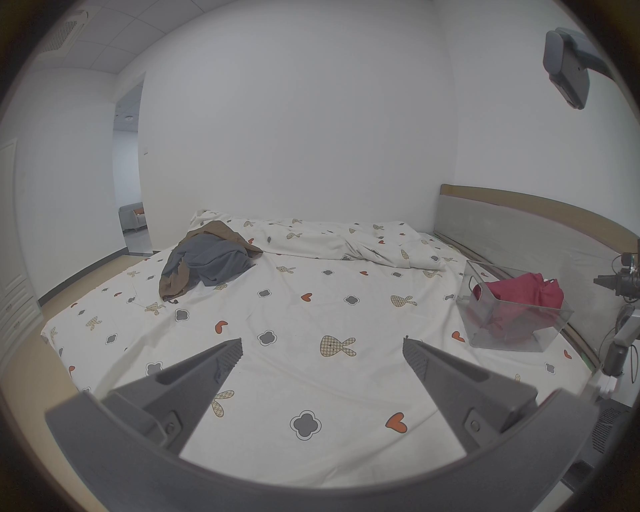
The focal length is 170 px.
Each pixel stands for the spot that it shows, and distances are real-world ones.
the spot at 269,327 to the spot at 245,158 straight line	1236 millimetres
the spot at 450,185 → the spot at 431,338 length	1316 millimetres
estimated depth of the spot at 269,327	411 millimetres
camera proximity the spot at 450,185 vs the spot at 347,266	The spot at 347,266
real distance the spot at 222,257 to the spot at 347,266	504 millimetres
